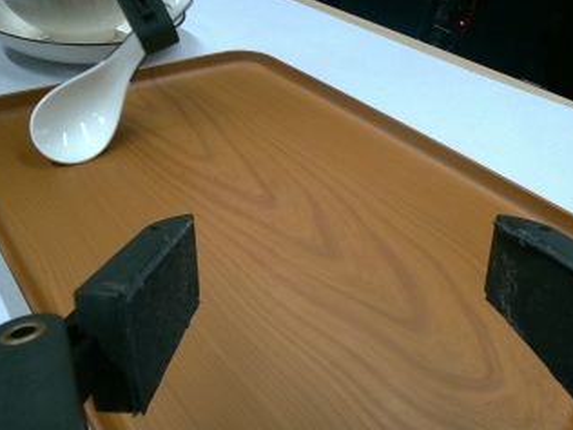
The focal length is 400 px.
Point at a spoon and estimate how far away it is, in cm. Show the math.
Location: (77, 113)
Endpoints: (76, 77), (115, 132)
Size in pixels = √((115 - 76)² + (132 - 77)²) = 67 px
True size ≈ 4.3 cm
Depth = focal length · true size / size in pixels = 400 · 4.3 / 67 = 25.7 cm
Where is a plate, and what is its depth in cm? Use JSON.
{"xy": [77, 53], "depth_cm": 33.0}
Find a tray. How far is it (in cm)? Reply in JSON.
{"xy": [347, 334], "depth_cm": 17.4}
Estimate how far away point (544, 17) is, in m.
1.429
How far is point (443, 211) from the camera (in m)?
0.250
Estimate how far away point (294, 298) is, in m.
0.186
